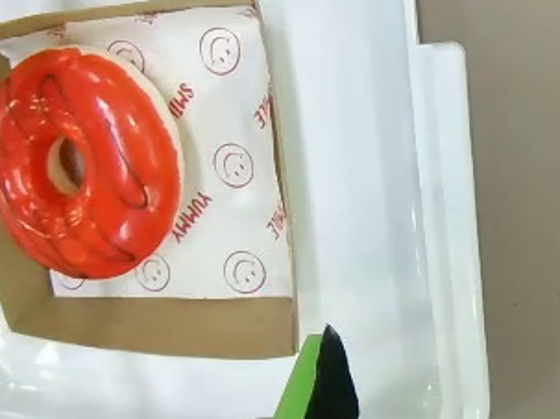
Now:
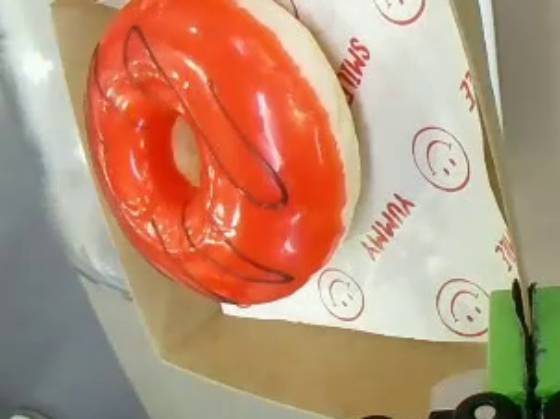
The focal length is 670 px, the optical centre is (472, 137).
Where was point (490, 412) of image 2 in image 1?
on the gripper
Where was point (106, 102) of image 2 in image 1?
moved
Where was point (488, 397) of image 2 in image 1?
on the gripper
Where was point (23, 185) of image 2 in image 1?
out of view
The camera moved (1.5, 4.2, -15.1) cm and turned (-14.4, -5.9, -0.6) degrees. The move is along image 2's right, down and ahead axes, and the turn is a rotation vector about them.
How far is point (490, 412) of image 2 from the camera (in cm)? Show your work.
In image 1: it moves with the camera, so can't triangulate
Depth by eye: about 10.8 cm
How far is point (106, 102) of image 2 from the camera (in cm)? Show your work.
In image 1: it moved, so can't triangulate
Depth by eye: about 16.6 cm
